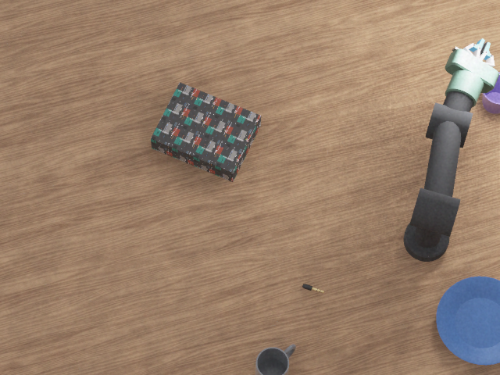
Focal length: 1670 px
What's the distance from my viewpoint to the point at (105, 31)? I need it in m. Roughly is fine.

4.1

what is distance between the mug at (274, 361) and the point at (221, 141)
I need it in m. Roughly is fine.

0.5

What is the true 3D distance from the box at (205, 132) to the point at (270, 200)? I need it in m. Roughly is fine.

0.2

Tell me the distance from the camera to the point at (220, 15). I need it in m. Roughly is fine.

4.1

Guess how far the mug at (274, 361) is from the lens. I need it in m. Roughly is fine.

3.8

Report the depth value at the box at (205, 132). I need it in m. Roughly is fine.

3.9

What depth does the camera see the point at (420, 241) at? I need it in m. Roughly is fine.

3.8

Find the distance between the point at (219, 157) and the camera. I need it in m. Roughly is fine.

3.9

